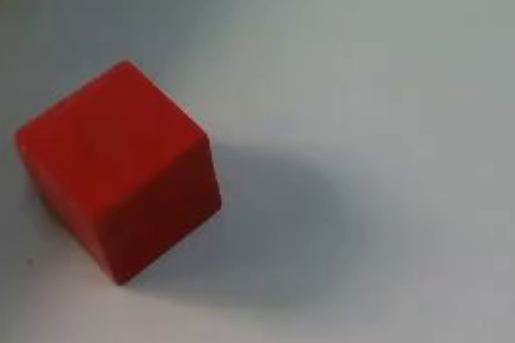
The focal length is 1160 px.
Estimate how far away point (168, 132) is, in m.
0.423
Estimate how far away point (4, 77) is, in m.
0.503
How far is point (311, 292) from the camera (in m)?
0.439
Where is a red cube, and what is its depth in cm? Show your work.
Position in the image: (119, 162)
Endpoints: (69, 96), (180, 239)
Size in the image = √((180 - 69)² + (239 - 96)²) = 181 px
Actual size ≈ 6.9 cm
Depth = focal length × actual size / size in the image = 1160 × 6.9 / 181 = 44.2 cm
